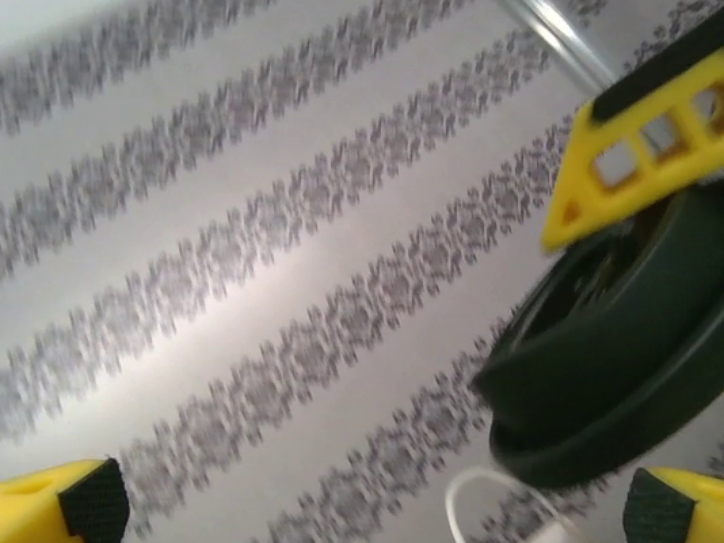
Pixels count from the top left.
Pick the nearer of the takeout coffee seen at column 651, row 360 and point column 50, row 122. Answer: takeout coffee seen at column 651, row 360
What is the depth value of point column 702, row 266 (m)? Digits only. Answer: 0.092
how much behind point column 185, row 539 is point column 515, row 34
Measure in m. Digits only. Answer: 0.266
